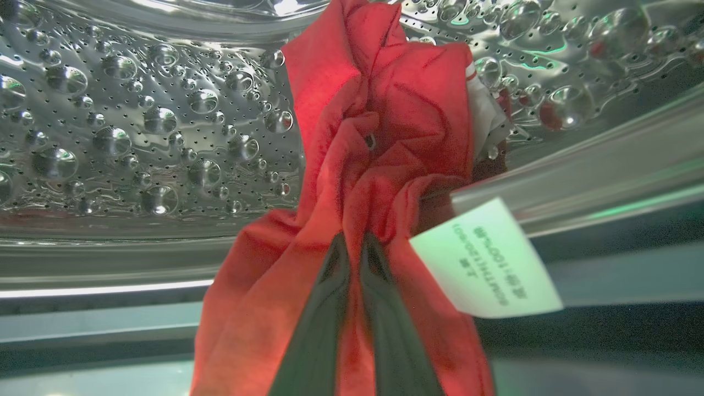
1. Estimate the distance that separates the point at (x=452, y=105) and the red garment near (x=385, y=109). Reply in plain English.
I get 3.7 centimetres.
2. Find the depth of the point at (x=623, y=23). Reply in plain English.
Estimated at 16.8 centimetres.
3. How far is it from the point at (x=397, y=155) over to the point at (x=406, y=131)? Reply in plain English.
Estimated: 2.3 centimetres.
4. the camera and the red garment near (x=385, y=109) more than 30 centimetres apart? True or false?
False.
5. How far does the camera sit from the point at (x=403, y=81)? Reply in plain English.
The camera is 15.2 centimetres from the point at (x=403, y=81).
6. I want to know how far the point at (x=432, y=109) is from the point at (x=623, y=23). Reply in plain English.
I'd say 15.8 centimetres.
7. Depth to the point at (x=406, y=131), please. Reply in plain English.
Somewhere near 14.7 centimetres.
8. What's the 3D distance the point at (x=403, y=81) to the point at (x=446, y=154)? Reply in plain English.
Close to 4.9 centimetres.
